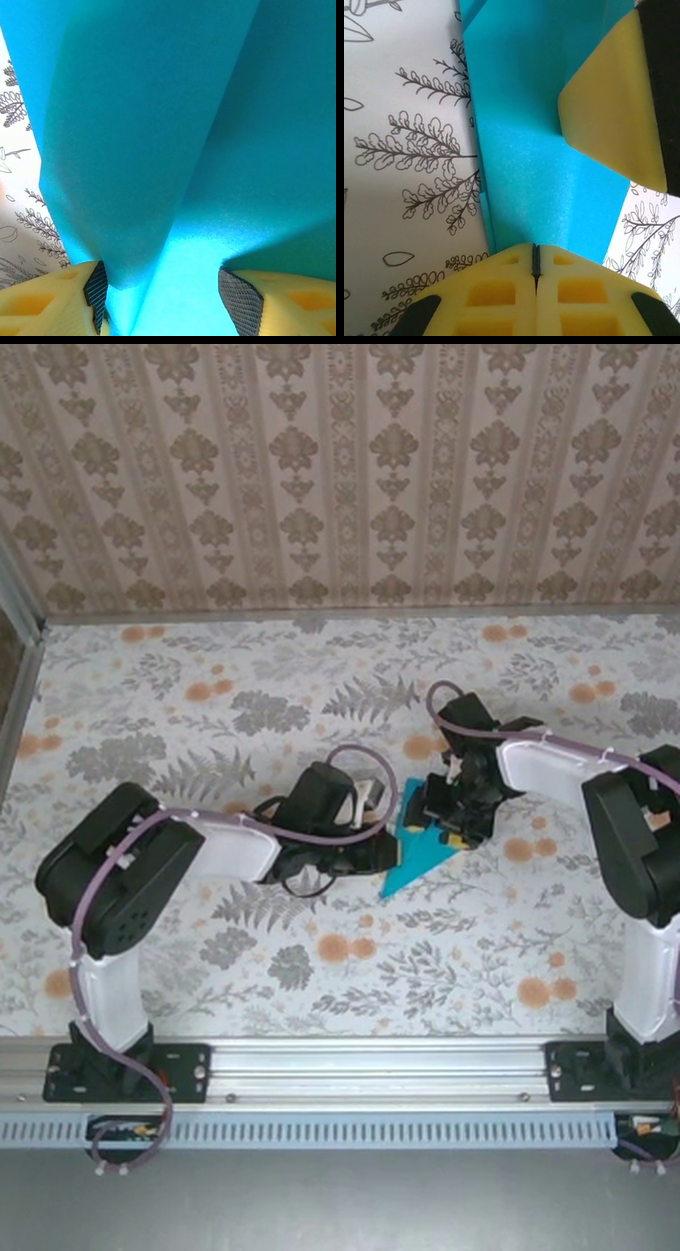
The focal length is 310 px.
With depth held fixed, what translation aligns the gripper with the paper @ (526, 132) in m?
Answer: 0.003 meters to the left; 0.035 meters up.
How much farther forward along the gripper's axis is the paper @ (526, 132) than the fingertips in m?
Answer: 0.018 meters.
